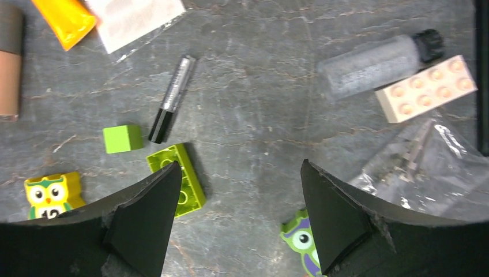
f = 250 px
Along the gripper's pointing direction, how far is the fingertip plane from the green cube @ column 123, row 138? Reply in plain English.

Counting only the direction the gripper points, the green cube @ column 123, row 138 is ahead of the jaw tips by 66 millimeters.

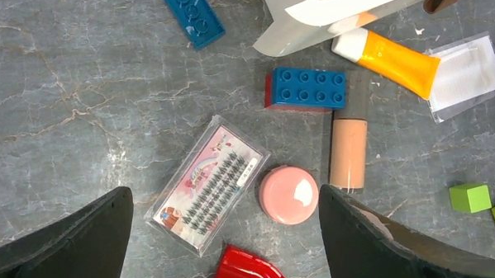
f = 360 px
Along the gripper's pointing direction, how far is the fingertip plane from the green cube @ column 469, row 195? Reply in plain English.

Counting only the direction the gripper points, the green cube @ column 469, row 195 is ahead of the jaw tips by 109 millimeters.

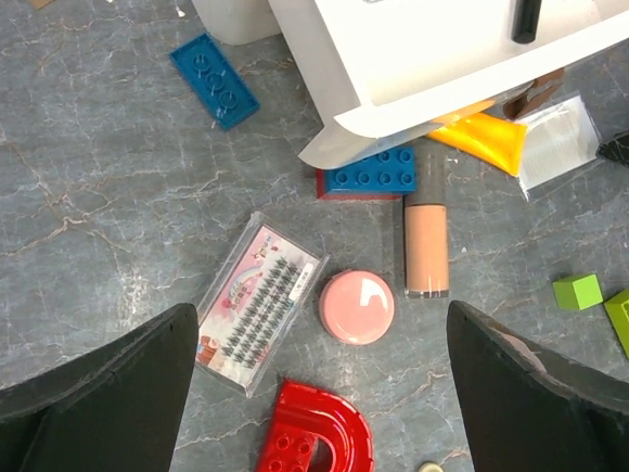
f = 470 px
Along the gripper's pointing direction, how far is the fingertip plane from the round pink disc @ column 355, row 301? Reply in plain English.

Counting only the direction the gripper points, the round pink disc @ column 355, row 301 is ahead of the jaw tips by 110 millimeters.

